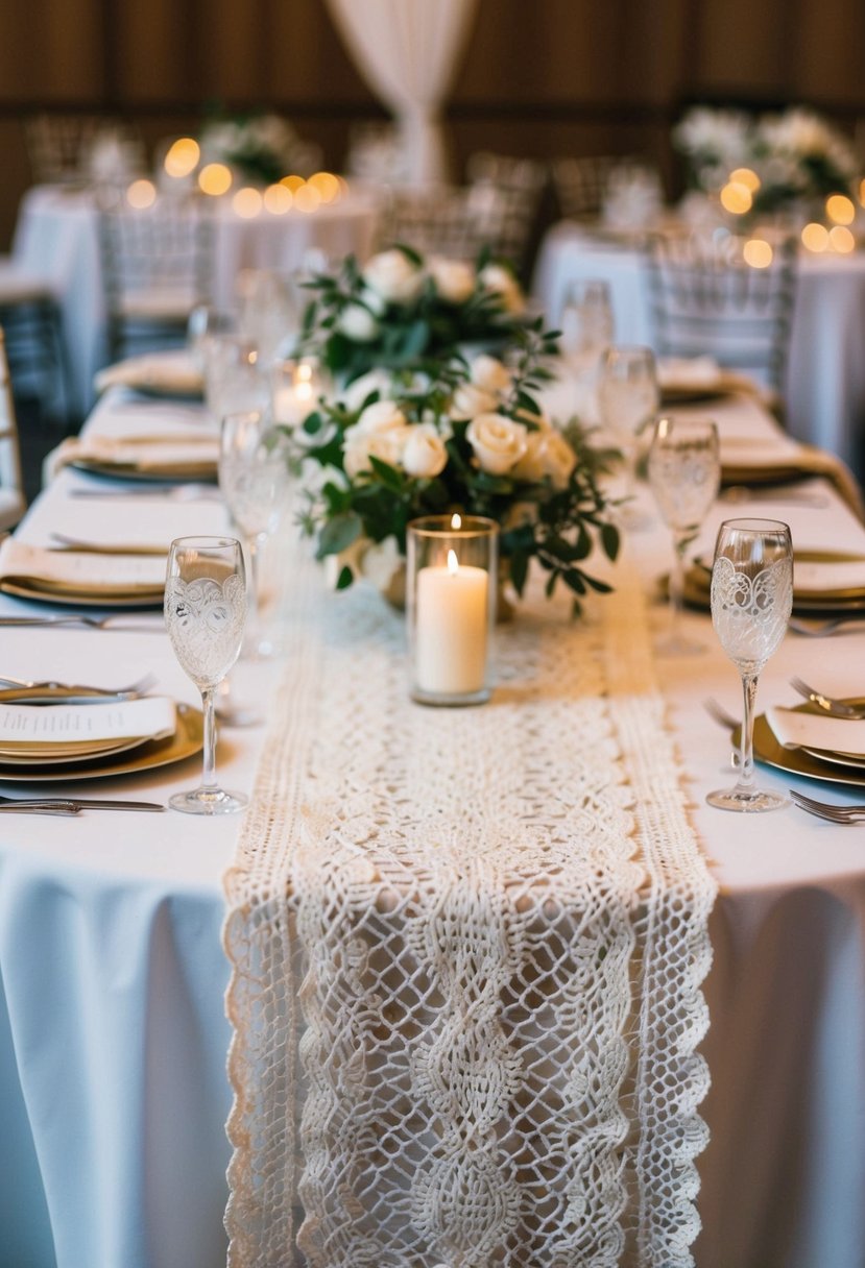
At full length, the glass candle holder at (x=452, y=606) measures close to 0.16 meters.
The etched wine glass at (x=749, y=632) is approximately 0.05 meters in width.
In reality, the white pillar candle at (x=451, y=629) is 0.06 meters wide.
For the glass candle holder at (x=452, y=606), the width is 0.08 meters.
